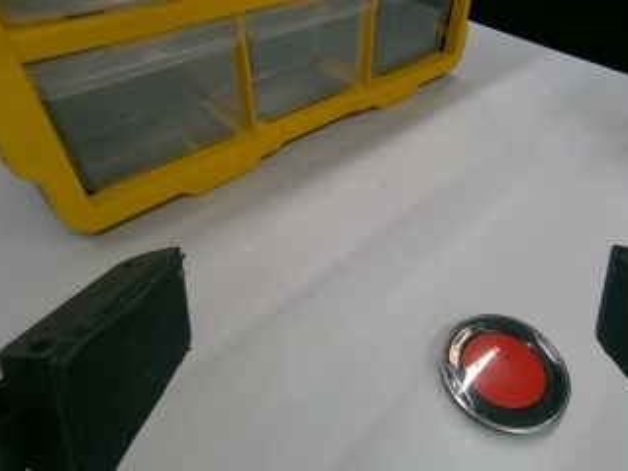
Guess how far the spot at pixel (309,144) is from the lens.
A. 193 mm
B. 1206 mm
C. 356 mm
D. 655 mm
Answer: C.
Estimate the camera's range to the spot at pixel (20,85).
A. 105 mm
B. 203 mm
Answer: B.
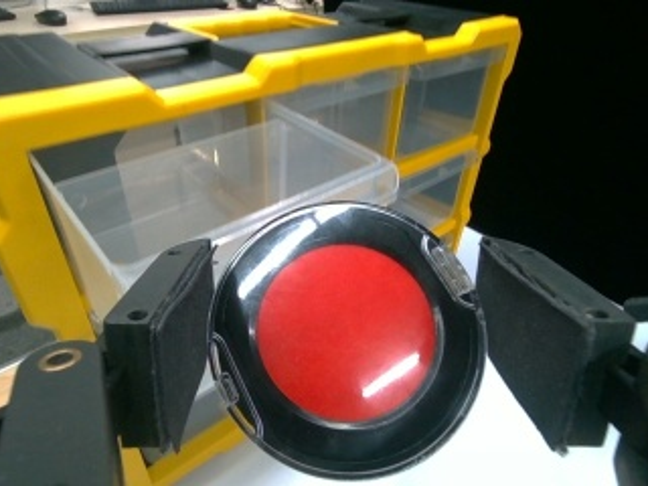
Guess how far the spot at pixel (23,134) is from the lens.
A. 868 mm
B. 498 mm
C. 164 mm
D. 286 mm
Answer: C.
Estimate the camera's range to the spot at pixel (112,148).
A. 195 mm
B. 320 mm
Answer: A.
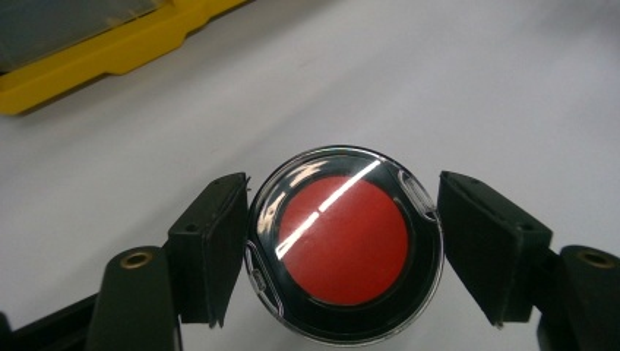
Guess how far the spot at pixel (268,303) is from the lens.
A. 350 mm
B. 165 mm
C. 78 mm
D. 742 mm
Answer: C.
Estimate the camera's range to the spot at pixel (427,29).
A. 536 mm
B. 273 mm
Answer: B.
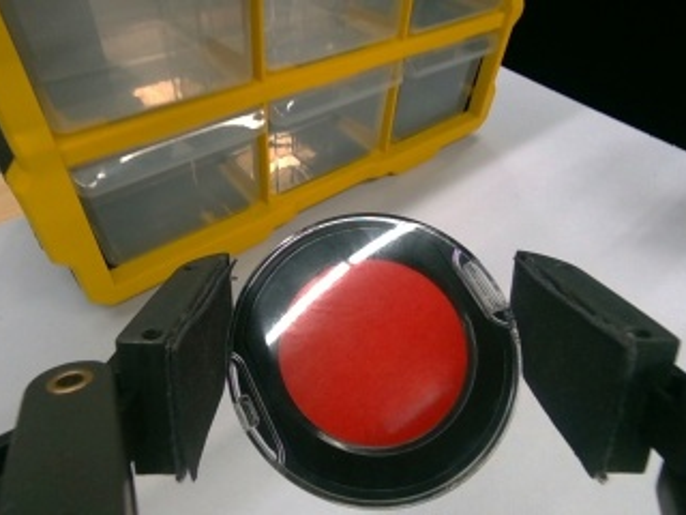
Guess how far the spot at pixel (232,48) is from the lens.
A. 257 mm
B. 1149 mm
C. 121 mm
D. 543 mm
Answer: A.
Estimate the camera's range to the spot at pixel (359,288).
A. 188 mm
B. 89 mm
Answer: B.
